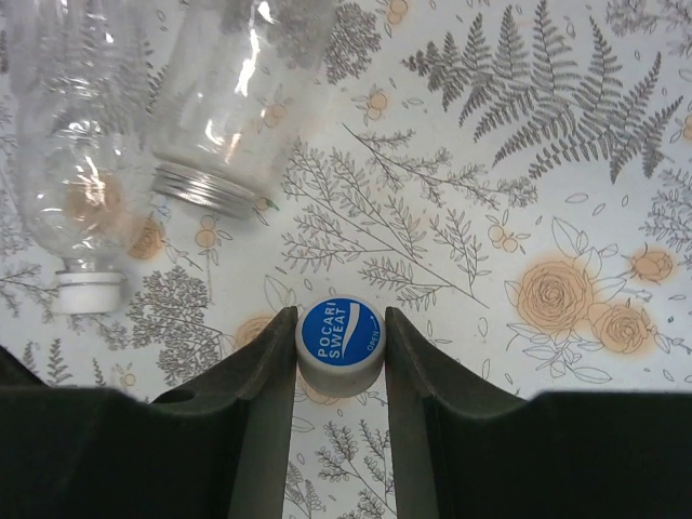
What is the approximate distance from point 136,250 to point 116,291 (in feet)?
0.131

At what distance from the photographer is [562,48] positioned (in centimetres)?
24.5

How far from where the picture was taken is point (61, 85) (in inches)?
9.40

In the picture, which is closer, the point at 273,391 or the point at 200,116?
the point at 273,391

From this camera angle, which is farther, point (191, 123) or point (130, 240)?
point (130, 240)

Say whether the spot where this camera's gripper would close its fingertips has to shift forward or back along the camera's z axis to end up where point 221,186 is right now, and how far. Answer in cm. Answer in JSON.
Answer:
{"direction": "forward", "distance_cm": 5.8}

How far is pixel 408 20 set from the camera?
0.839 feet

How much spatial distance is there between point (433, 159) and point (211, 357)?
0.180m

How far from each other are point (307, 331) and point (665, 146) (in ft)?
0.775

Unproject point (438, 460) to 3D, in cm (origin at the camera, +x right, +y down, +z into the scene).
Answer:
(1.4, 2.9, 6.2)

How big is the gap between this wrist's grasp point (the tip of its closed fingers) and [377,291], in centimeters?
10.5

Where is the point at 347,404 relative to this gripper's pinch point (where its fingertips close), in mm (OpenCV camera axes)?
(2, 64, 103)

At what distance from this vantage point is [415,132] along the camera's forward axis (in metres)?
0.253

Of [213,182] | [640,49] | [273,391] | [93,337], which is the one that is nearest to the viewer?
[273,391]

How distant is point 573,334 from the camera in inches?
9.41

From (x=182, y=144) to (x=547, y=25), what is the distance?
21.8 cm

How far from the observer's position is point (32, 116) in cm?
23.0

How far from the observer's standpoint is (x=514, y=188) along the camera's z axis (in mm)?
246

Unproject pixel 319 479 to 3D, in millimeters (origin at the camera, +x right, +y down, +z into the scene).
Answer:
(-16, 128, 252)

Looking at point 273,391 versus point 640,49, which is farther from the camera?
point 640,49

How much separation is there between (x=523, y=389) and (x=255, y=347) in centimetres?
19.1

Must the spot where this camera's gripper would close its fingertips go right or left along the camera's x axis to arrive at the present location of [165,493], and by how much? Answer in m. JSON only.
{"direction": "left", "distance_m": 0.019}

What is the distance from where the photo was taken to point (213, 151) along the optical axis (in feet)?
0.681

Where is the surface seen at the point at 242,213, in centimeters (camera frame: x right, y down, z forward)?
(-5.4, -2.6, 22.1)

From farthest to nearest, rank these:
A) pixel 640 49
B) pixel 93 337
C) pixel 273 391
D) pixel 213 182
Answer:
pixel 93 337, pixel 640 49, pixel 213 182, pixel 273 391

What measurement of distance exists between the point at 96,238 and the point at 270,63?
0.136m

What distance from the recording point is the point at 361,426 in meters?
0.250
